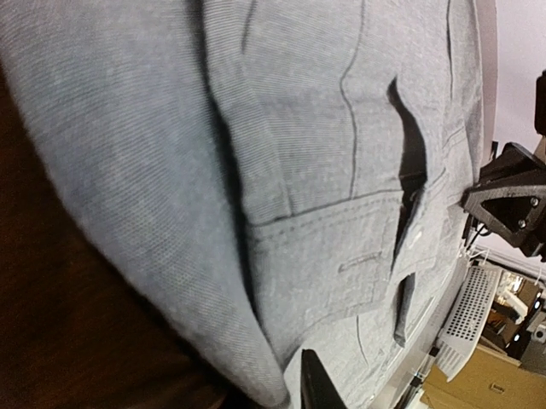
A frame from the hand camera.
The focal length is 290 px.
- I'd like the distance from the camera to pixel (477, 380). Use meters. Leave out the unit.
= 1.906
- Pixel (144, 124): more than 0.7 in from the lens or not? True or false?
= True.
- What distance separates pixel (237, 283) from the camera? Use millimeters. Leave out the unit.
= 66
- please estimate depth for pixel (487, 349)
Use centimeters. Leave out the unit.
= 209.7
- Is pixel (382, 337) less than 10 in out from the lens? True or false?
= True.
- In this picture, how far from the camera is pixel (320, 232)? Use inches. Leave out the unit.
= 3.0
